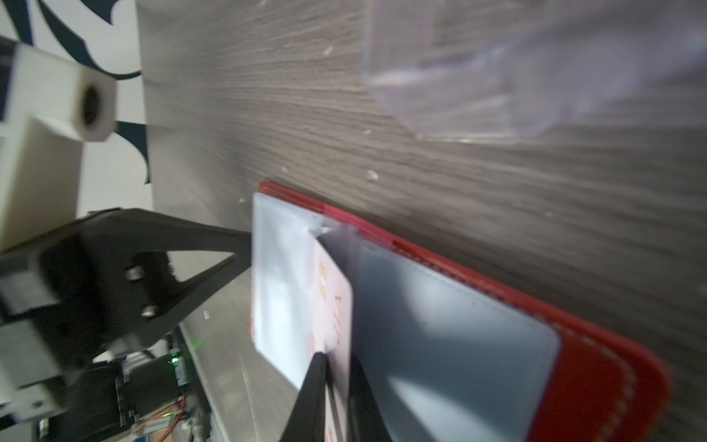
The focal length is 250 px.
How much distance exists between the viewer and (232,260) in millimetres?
150

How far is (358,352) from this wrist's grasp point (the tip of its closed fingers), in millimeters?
12

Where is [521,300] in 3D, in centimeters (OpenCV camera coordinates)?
(4.6, 1.8, 6.2)

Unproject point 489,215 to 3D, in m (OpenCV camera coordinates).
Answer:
(0.040, -0.002, 0.066)

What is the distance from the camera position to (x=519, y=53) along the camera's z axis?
57 mm

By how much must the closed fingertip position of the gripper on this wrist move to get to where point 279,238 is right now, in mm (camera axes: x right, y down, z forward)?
(-31, -43, 41)

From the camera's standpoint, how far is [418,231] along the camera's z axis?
81 millimetres

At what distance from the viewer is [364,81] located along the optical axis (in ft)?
0.292

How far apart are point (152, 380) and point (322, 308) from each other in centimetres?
37.0

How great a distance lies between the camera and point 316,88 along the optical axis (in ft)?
0.352

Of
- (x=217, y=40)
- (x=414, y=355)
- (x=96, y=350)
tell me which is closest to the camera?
(x=414, y=355)

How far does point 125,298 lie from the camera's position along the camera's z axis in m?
0.124

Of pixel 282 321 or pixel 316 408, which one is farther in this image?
pixel 282 321

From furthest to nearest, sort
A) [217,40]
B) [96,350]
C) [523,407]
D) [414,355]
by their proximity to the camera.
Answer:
[217,40], [96,350], [414,355], [523,407]

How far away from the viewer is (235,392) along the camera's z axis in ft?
0.794

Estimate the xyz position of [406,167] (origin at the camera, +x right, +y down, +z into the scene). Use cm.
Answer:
(2.2, -1.7, 8.1)

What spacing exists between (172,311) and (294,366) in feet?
0.242

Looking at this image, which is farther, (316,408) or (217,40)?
(217,40)

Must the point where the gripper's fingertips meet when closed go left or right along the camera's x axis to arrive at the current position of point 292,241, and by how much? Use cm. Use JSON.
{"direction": "left", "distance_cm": 2.3}

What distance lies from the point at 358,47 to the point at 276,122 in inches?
2.35

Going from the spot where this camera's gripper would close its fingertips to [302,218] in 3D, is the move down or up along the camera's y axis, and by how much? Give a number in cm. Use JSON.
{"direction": "up", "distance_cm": 5.2}

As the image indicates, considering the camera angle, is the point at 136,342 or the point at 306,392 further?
the point at 136,342

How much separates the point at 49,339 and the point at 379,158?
14.7cm

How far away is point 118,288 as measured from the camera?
0.398 ft

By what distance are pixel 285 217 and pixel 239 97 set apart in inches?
3.45

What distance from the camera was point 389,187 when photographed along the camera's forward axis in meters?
0.087

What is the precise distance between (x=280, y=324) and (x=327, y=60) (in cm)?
13.0
